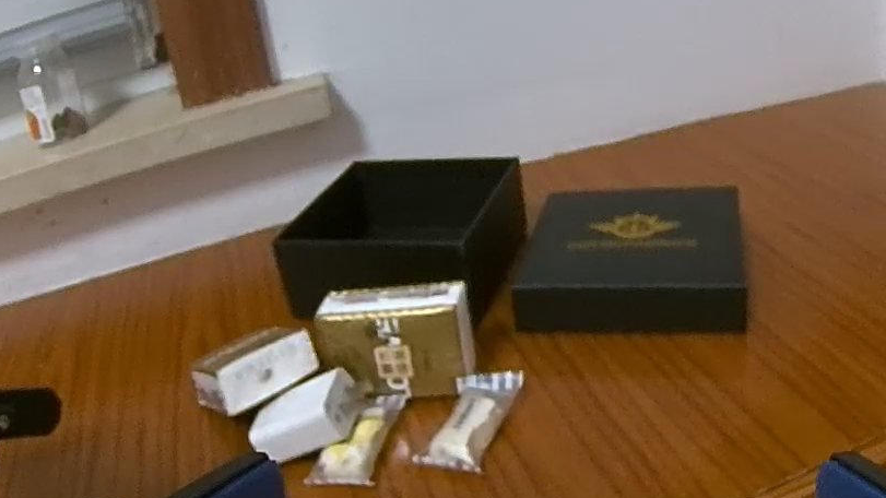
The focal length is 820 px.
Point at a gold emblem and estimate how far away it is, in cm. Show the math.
Location: (630, 226)
Endpoints: (590, 227), (678, 227)
Size in the image = 678 − 590 = 88 px
Actual size ≈ 5.4 cm
Distance from the camera = focal length × actual size ÷ size in the image = 820 × 5.4 ÷ 88 = 50.3 cm
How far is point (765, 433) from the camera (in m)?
0.370
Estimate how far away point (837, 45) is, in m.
0.773
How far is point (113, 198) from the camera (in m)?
0.581
